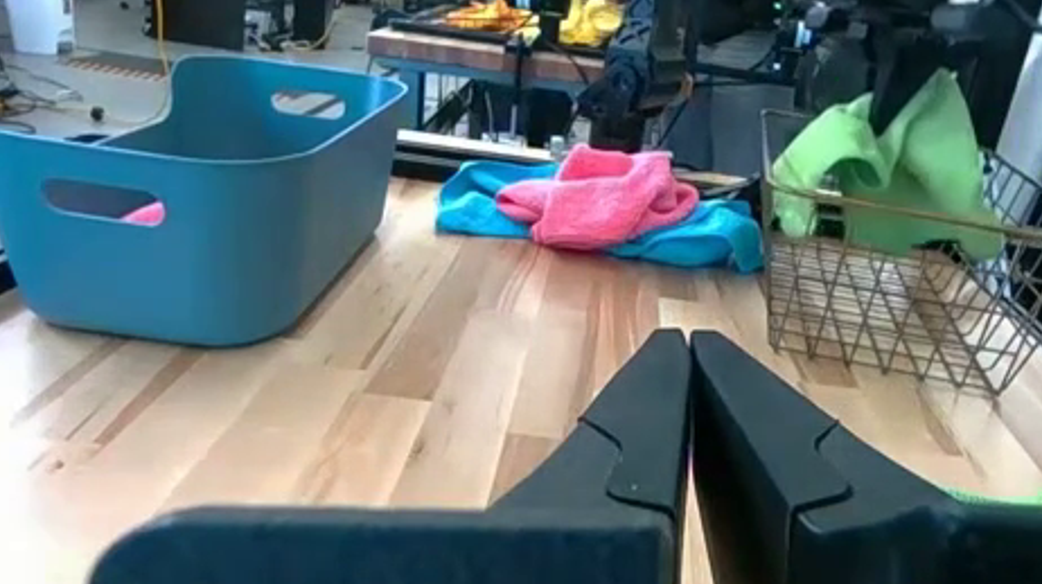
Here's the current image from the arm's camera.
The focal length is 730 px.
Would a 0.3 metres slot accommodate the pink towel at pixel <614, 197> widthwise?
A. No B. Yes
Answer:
B.
